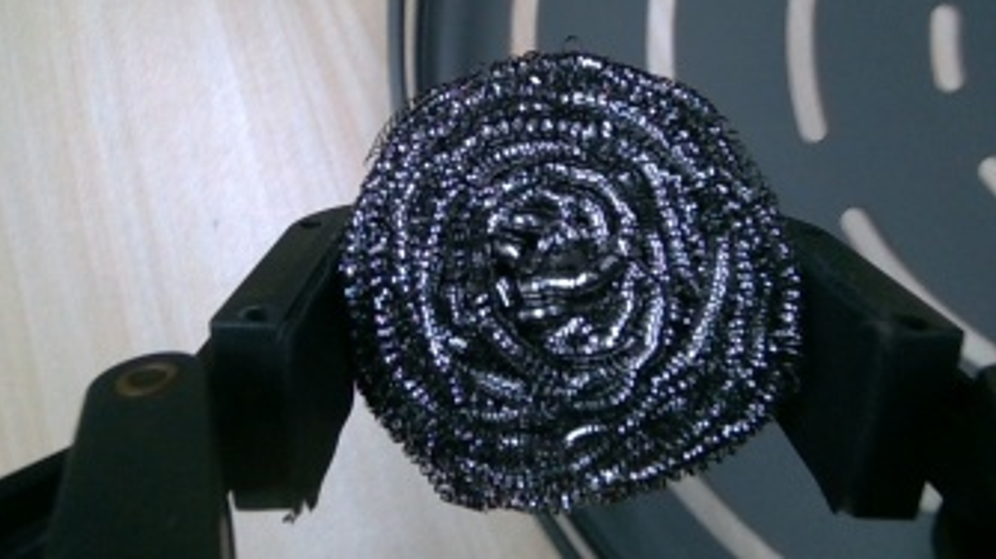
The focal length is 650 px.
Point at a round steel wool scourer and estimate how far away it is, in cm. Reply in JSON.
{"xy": [569, 263], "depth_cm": 7.1}
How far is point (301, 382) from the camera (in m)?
0.071
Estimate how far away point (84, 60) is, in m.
0.203
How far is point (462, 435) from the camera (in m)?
0.072
